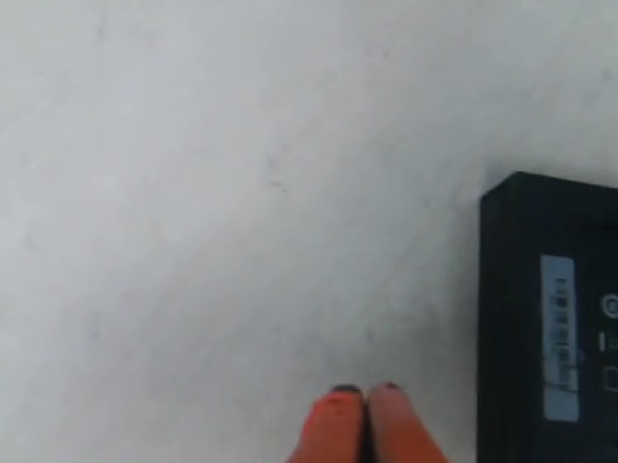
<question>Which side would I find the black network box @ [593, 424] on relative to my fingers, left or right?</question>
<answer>Right.</answer>
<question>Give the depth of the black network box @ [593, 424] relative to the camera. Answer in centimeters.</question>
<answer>Around 14.3 cm.</answer>
